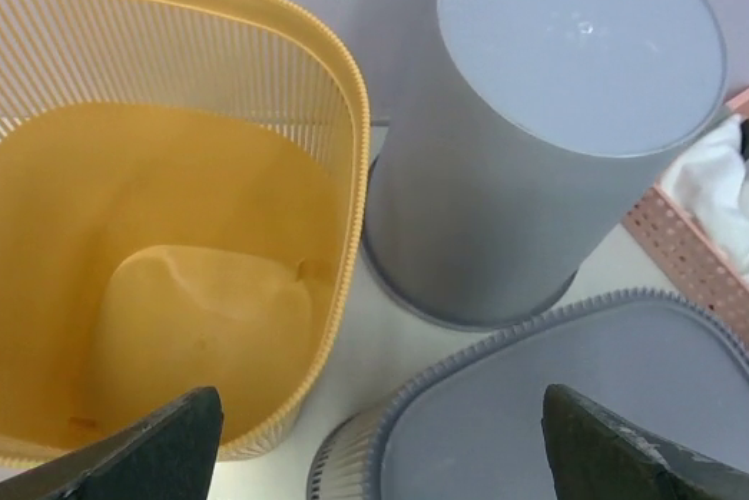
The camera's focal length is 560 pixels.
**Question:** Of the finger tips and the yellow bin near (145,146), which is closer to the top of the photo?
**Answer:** The yellow bin near (145,146).

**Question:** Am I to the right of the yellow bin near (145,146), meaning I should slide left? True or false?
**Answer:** True.

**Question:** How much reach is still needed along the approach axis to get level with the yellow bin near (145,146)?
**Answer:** 0.275 m.

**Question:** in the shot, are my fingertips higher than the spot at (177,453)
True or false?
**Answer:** True.

